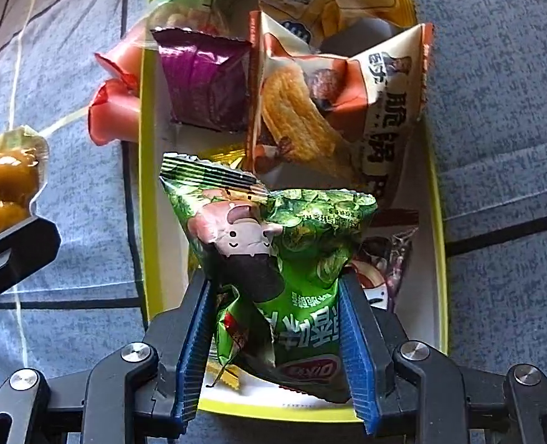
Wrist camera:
depth from camera for the light crinkly green bag at (278, 253)
A. 15.5 centimeters B. 10.7 centimeters
=> B
How do the spot at (480, 103) and the spot at (101, 295) compare, which is closer to the camera?
A. the spot at (480, 103) B. the spot at (101, 295)
=> A
Need to know the nearer one: the spot at (161, 381) or the spot at (40, 255).
A. the spot at (161, 381) B. the spot at (40, 255)
=> A
How much more distant from the viewpoint is the spot at (152, 250) than the spot at (402, 272)?
A. 1.1 centimeters B. 0.5 centimeters C. 4.9 centimeters D. 2.3 centimeters
=> C
depth of the spot at (209, 149)
A. 23.2 centimeters B. 9.4 centimeters C. 14.7 centimeters
=> A
